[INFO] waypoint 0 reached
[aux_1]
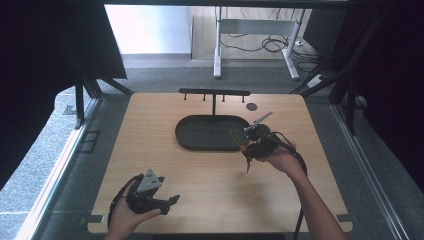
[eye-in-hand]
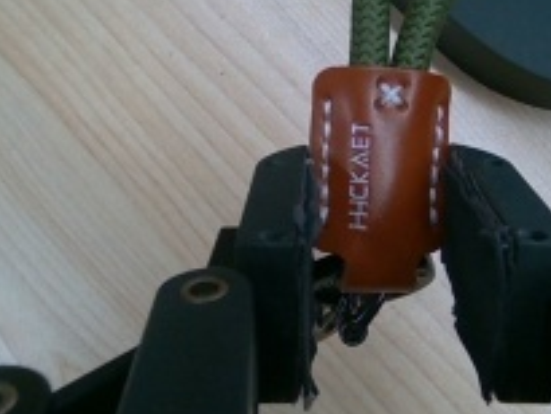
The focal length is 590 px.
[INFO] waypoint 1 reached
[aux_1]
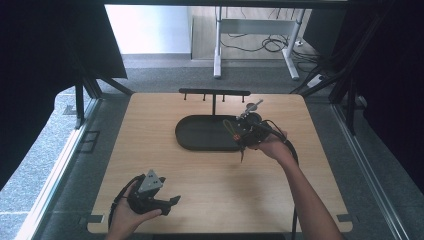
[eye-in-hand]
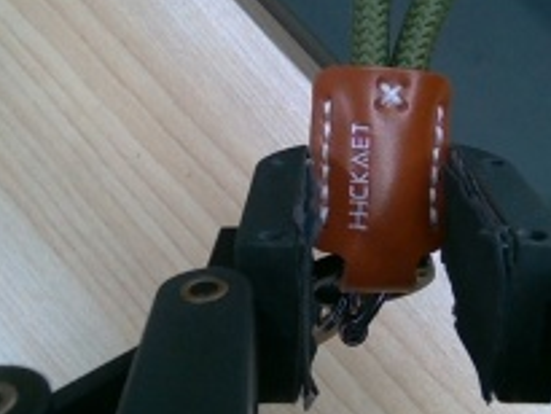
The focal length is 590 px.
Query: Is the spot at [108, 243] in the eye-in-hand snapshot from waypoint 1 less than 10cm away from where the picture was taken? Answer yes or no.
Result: No.
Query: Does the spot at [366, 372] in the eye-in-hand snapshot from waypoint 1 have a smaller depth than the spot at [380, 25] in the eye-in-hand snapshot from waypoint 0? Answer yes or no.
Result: No.
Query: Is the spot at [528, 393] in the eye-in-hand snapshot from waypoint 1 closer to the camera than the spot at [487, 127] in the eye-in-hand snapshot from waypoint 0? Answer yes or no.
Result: Yes.
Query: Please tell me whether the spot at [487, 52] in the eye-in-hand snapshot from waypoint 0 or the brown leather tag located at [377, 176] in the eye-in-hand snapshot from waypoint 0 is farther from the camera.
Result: spot at [487, 52] in the eye-in-hand snapshot from waypoint 0
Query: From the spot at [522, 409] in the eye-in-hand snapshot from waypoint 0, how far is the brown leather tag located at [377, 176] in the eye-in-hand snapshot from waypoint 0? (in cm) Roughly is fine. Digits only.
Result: 16
